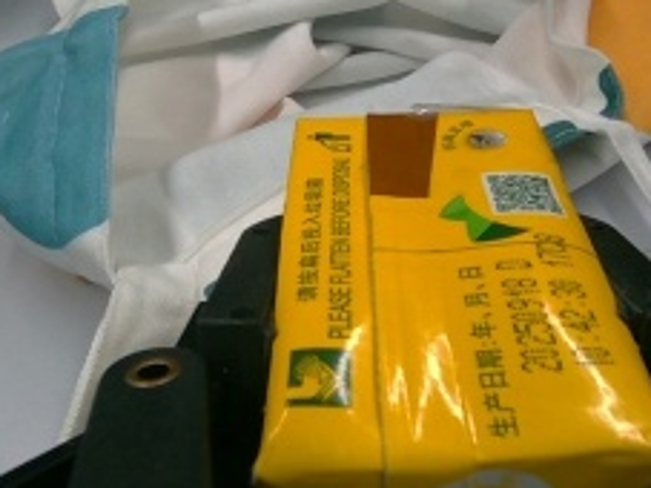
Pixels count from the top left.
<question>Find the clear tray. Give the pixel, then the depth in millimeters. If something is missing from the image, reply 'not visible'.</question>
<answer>not visible</answer>
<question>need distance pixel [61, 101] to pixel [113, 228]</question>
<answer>About 55 mm.</answer>
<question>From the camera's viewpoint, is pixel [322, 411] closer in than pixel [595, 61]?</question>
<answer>Yes.</answer>
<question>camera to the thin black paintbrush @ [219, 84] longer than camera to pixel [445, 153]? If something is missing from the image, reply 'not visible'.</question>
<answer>not visible</answer>
